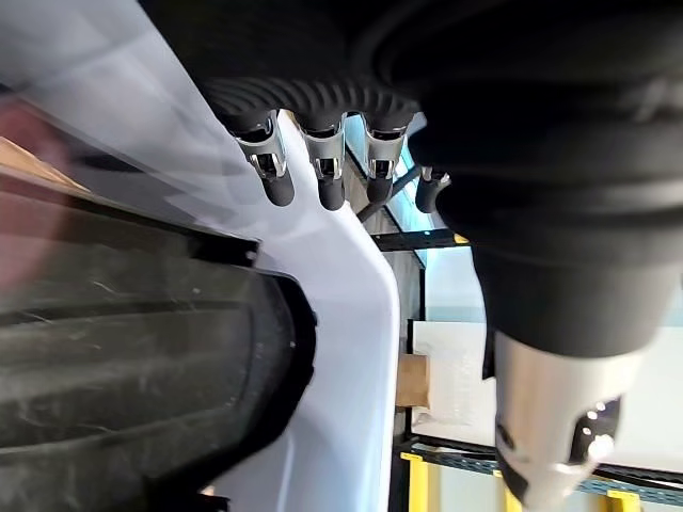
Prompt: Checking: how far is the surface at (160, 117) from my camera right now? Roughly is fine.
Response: 13 cm

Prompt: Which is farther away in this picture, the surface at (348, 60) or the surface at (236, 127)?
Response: The surface at (236, 127)

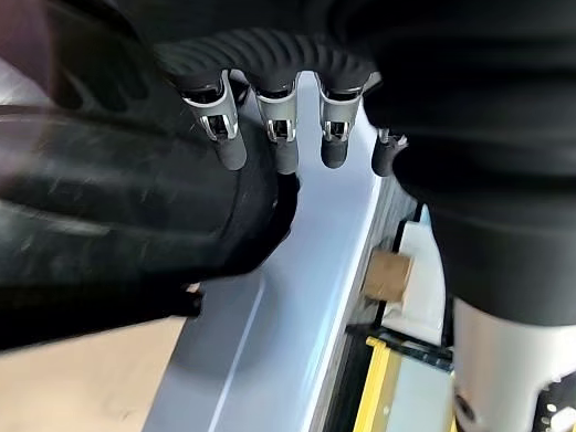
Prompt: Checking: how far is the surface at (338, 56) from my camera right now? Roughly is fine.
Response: 8 cm

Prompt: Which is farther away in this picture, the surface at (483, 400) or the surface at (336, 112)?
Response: The surface at (336, 112)

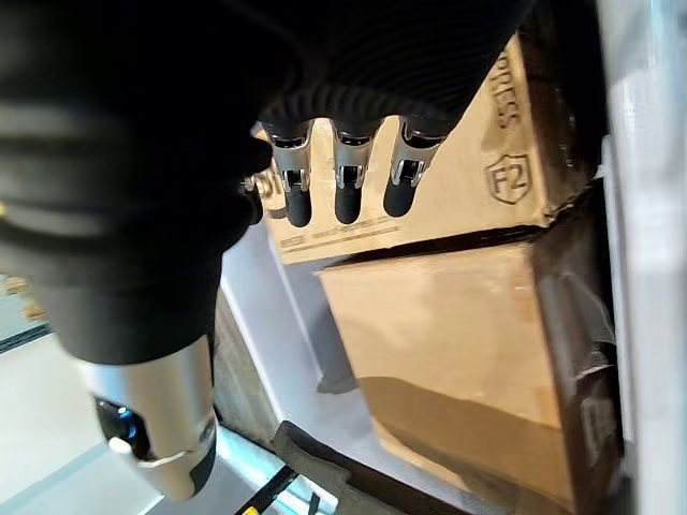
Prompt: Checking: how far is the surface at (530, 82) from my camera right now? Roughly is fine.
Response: 19 cm

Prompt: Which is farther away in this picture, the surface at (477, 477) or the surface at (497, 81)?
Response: The surface at (477, 477)

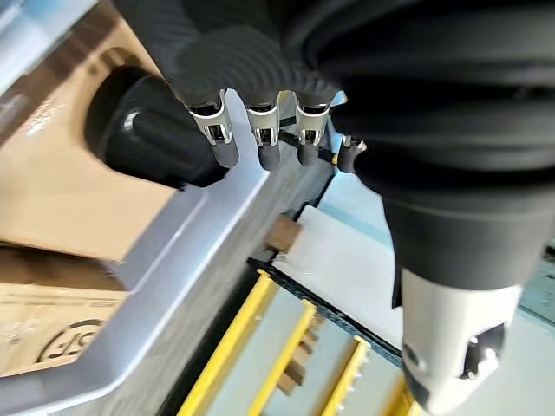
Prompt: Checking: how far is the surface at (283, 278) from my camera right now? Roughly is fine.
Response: 150 cm

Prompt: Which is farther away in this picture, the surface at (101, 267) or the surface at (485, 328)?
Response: The surface at (101, 267)

